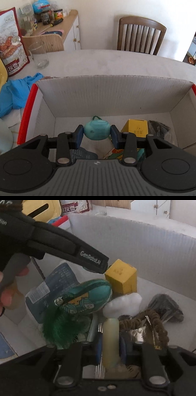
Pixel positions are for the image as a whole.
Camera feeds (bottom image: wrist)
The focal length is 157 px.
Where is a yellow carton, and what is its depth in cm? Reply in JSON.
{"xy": [122, 280], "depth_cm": 18.9}
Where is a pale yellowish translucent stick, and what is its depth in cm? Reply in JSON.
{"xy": [111, 336], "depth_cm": 12.9}
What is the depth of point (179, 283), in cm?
23.1
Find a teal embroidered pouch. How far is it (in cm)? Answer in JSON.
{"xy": [85, 298], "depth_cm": 18.4}
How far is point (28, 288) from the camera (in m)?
0.243
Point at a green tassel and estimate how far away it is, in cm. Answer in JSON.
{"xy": [60, 328], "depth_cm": 20.7}
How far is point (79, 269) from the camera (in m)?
0.309
